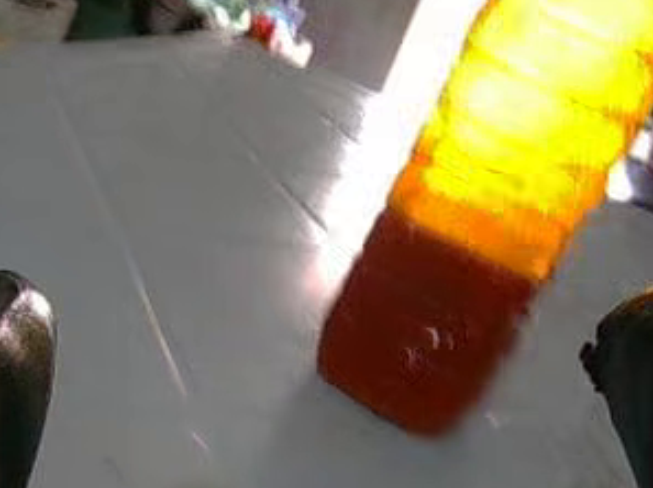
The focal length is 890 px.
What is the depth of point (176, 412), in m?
0.244
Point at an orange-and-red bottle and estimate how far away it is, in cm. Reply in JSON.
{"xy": [522, 172], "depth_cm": 24.9}
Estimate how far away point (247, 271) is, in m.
0.344
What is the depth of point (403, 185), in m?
0.272
